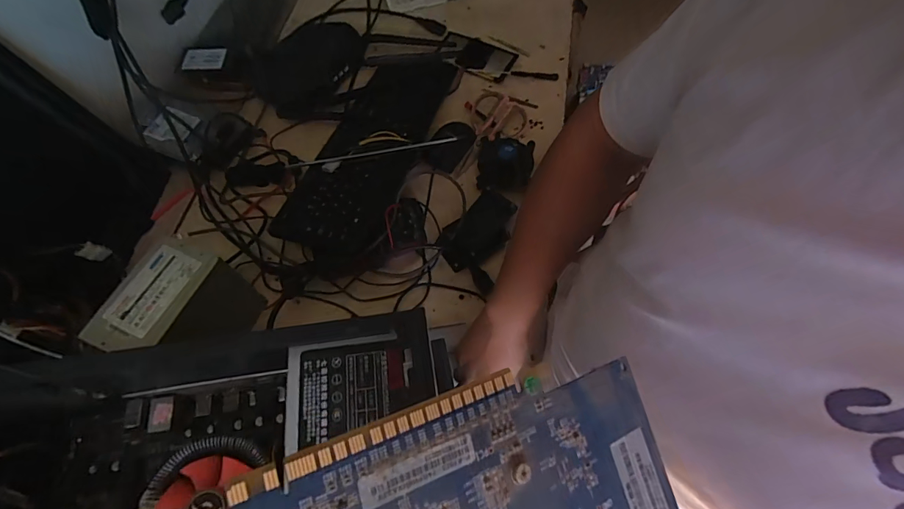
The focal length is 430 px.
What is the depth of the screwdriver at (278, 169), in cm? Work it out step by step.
Edge pixels: (227, 169), (457, 141)
Physical span across the view ≈ 36.6 cm
Span in pixels = √((457 - 227)² + (169 - 141)²) = 232 px
Depth = focal length × physical span / span in pixels = 430 × 36.6 / 232 = 67.8 cm
